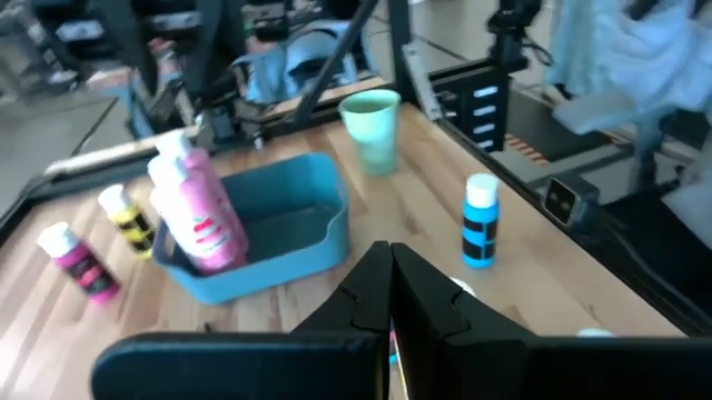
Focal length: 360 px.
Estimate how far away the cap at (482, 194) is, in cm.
32.9
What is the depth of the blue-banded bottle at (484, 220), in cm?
31.9
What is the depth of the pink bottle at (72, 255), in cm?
39.4
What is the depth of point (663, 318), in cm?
29.9
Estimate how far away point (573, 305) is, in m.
0.323
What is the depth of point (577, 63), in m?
2.194
